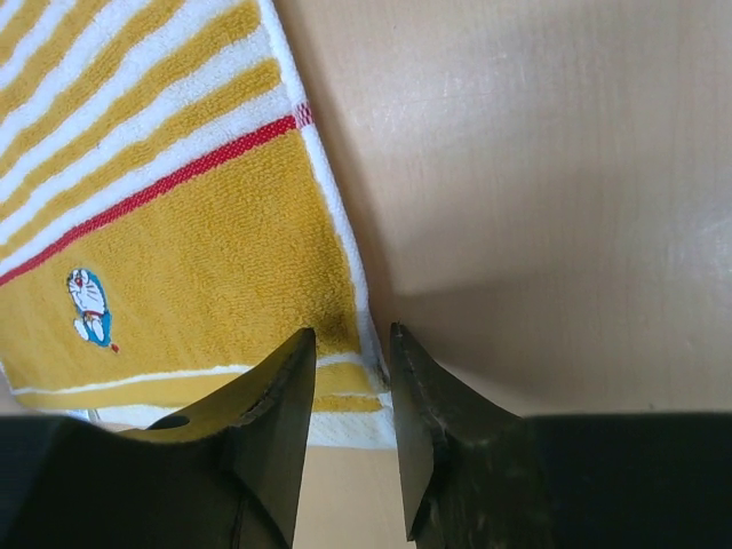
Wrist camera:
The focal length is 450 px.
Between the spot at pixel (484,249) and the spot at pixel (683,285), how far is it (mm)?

48 millimeters

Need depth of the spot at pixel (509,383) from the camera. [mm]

139 millimeters

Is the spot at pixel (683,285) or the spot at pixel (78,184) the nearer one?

the spot at pixel (683,285)

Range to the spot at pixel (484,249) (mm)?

127 millimeters

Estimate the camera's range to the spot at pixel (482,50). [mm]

108 millimeters

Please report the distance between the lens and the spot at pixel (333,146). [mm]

138 millimeters

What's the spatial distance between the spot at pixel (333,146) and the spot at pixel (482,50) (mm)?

51 millimeters

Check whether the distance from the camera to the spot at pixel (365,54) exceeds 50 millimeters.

yes

